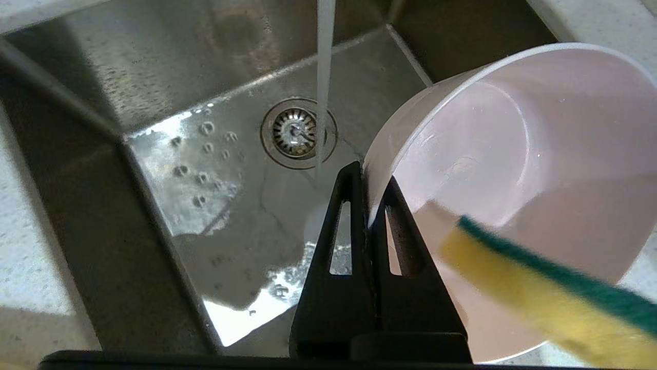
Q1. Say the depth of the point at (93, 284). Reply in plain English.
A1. Along the camera's viewing axis, the point at (93, 284) is 26 centimeters out.

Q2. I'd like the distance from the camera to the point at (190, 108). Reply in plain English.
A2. Seen from the camera, the point at (190, 108) lies at a depth of 51 centimeters.

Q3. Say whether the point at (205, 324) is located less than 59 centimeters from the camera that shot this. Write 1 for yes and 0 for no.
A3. 1

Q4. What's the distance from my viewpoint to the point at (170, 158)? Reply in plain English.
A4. The z-distance from the camera to the point at (170, 158) is 49 centimeters.

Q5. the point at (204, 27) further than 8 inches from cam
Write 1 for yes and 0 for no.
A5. 1

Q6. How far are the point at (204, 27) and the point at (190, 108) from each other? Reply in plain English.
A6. The point at (204, 27) and the point at (190, 108) are 15 centimeters apart.

